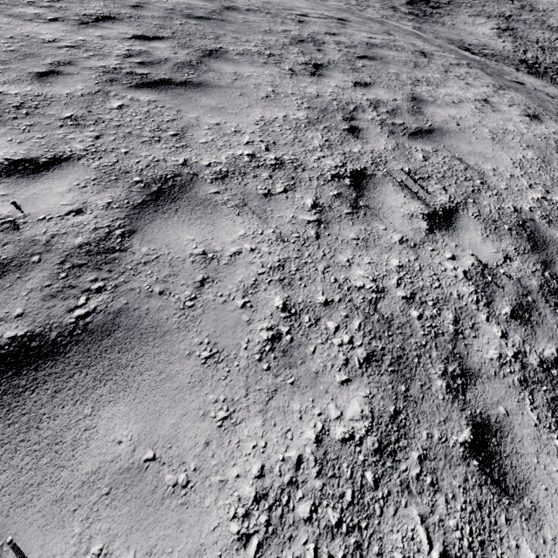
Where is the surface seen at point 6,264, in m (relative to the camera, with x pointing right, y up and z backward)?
(-1.84, 0.10, -1.88)

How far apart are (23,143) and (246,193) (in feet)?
7.09

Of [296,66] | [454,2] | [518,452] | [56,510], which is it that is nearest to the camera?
[56,510]

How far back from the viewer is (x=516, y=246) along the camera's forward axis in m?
3.11

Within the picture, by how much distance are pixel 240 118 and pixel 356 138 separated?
1.68 m

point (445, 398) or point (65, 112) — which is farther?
point (65, 112)

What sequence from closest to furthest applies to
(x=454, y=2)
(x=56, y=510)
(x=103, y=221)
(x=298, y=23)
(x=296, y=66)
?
(x=56, y=510) < (x=103, y=221) < (x=296, y=66) < (x=298, y=23) < (x=454, y=2)

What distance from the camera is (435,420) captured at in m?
1.76

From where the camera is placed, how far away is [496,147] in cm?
479

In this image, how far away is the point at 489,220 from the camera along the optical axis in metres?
3.34

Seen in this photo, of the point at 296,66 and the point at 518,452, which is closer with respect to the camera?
the point at 518,452

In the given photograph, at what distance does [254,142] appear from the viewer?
3.46m

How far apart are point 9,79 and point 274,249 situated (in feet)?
12.7

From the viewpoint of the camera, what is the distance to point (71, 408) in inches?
57.4

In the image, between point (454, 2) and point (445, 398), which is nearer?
point (445, 398)

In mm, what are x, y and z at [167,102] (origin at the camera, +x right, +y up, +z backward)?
(-1464, 2325, -3674)

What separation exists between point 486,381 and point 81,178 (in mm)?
3692

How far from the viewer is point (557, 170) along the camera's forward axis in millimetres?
4609

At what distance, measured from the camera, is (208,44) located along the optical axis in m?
5.43

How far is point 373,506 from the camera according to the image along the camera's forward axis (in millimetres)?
1438

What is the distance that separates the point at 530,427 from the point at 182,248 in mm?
2757

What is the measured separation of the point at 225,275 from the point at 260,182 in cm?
131

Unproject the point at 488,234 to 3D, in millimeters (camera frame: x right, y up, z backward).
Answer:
(2363, 496, -3145)
